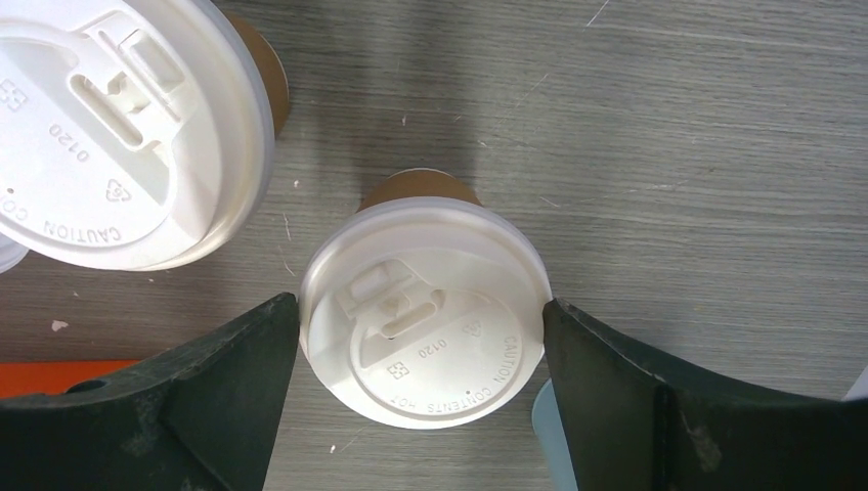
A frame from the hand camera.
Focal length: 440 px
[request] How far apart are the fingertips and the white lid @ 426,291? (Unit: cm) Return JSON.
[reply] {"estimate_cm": 1.9}
